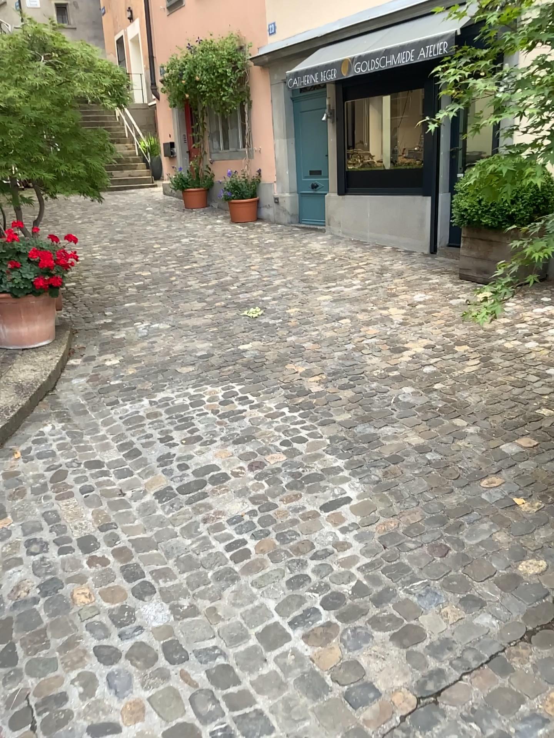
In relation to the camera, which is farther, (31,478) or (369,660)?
(31,478)

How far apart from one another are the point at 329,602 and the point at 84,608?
2.78ft

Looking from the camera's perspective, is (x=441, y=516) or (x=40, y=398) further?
(x=40, y=398)

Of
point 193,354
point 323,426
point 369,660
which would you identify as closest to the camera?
point 369,660

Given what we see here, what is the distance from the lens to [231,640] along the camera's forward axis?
2.00 meters

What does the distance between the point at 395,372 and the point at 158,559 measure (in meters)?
2.18

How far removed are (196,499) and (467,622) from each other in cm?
126

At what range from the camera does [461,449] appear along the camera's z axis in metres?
3.05

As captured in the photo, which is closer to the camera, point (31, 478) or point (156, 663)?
point (156, 663)

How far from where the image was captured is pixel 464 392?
145 inches

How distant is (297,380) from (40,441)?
1.58 m

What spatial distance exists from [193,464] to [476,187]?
6.07 feet

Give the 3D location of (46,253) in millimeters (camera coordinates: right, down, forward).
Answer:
(-1644, -768, 4402)

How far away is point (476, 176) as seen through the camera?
6.42 feet

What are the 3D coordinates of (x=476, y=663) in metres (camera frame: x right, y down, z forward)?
(0.61, 0.91, 1.86)

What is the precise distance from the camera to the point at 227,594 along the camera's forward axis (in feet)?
7.21

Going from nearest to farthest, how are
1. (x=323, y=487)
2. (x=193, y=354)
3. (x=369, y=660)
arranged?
(x=369, y=660)
(x=323, y=487)
(x=193, y=354)

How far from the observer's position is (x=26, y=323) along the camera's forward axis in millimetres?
4426

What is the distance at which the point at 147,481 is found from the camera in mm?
2910

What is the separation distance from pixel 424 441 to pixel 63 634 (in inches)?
75.3

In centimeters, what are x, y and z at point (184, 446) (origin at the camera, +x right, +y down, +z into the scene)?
(-48, 45, 322)

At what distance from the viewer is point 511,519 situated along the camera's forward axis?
2.51 meters

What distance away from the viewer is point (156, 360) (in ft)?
14.5
